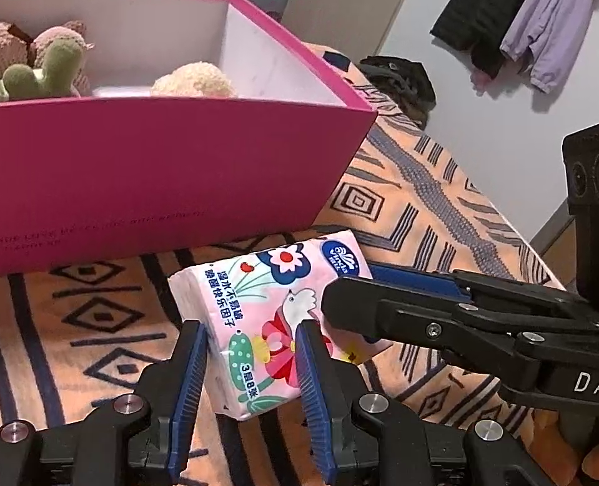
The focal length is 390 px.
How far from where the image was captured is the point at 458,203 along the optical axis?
0.431 m

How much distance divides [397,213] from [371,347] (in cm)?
23.1

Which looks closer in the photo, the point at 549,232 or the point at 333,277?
the point at 333,277

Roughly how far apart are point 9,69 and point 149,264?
0.532ft

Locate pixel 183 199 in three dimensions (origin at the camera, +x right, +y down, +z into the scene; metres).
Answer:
(-0.061, -0.023, 0.196)

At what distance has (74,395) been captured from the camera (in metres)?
0.146

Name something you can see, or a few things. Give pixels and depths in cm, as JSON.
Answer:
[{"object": "tissue pack", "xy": [269, 324], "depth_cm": 12.4}, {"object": "pink box", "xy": [102, 181], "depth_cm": 15.7}]

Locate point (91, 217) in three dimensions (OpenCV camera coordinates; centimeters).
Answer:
(-10.2, -1.2, 17.1)

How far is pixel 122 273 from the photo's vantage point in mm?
200

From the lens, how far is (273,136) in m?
0.193

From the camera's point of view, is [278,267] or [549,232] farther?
[549,232]

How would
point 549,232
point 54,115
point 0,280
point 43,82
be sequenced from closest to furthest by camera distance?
point 54,115
point 0,280
point 43,82
point 549,232

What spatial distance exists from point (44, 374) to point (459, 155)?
5.514 ft

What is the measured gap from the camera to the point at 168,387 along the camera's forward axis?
8.3 centimetres

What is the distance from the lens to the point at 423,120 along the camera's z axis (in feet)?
5.270

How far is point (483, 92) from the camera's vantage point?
4.561 ft

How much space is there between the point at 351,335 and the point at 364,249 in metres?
0.166

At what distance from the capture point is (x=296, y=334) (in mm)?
118
